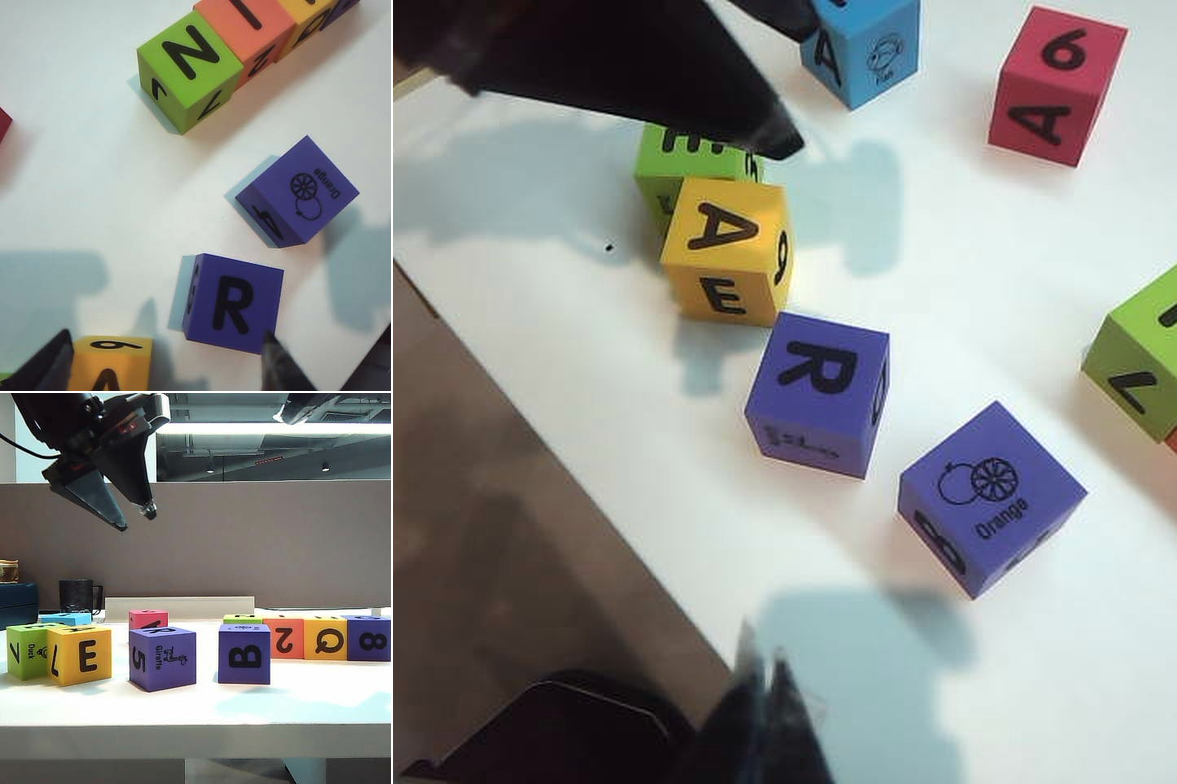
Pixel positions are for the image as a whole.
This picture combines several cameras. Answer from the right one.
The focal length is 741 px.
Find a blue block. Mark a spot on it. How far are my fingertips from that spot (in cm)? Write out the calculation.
Where the fingertips would meet: pixel (766, 678), depth: about 9.6 cm
Blue block: pixel (867, 46), depth: about 40.8 cm
Forward = object depth - fingertip depth = 40.8 - 9.6 = 31.2 cm
Right of the fingertips: about 2.6 cm
Down from the fingertips: about -22.5 cm
Distance = sqrt(forward^2 + right^2 + down^2) = sqrt(31.2^2 + 2.6^2 + (-22.5)^2) = 38.6 cm
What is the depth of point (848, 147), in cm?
42.9
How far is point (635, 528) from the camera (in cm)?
34.4
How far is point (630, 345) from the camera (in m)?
0.384
